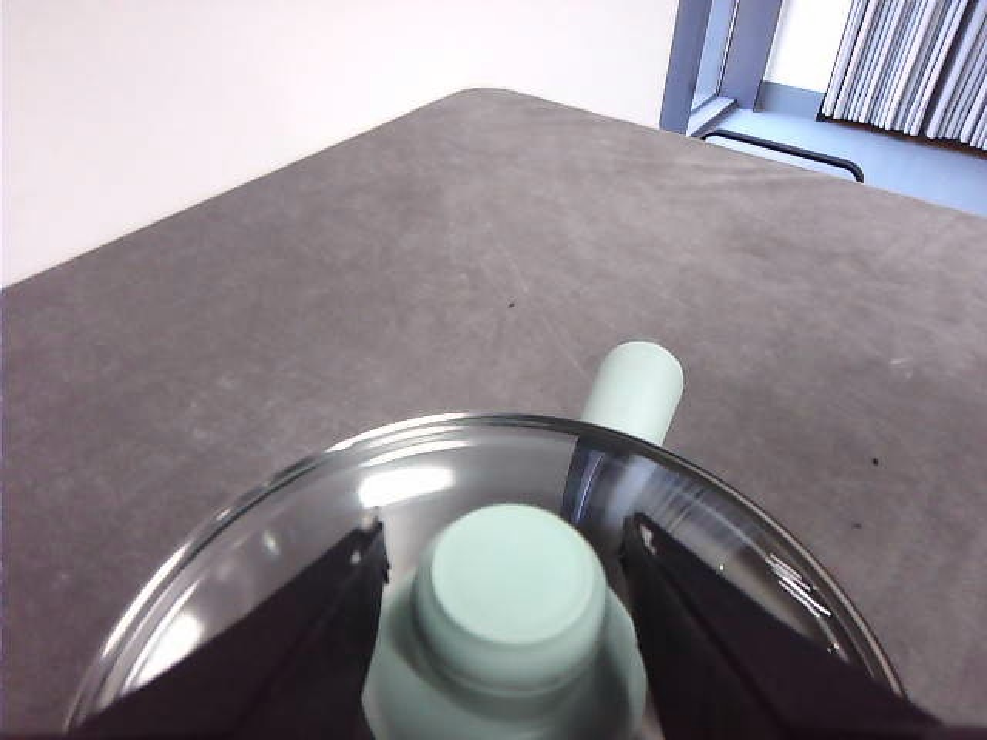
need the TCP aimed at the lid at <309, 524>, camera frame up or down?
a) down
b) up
a)

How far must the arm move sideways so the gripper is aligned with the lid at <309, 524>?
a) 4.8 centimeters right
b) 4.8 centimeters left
b)

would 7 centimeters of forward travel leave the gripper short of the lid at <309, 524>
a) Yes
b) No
b)

